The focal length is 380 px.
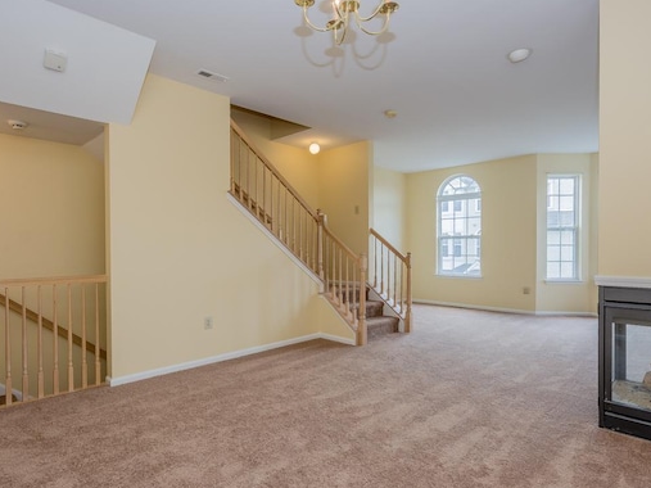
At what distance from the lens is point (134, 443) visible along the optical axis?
7.26 ft

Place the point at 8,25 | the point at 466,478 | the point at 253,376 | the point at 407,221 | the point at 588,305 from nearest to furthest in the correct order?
the point at 466,478
the point at 8,25
the point at 253,376
the point at 588,305
the point at 407,221

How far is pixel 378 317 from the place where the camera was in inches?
214

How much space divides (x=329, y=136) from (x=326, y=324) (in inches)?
108

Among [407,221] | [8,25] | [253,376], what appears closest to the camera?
[8,25]

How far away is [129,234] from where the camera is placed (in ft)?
10.7

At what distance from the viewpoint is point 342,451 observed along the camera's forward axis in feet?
7.18

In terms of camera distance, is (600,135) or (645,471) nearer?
(645,471)

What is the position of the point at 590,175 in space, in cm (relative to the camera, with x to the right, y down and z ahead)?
(449, -117, 686)

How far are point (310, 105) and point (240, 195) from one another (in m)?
1.31

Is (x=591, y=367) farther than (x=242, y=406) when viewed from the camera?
Yes

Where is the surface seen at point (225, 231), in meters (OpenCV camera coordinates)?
(-1.07, -0.13, 4.00)

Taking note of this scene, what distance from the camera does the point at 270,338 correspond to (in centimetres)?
442

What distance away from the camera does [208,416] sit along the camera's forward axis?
260cm

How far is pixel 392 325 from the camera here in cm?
531

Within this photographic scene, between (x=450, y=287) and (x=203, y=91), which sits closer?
(x=203, y=91)

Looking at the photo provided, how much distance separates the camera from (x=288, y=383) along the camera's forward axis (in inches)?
130

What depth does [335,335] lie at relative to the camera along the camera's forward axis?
481 cm

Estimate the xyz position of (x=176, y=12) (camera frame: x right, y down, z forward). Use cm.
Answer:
(-102, -158, 254)

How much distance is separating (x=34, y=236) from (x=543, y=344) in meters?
5.86

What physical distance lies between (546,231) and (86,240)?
7.09 metres

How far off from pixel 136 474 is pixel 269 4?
9.53ft

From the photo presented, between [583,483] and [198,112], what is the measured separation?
13.2 ft
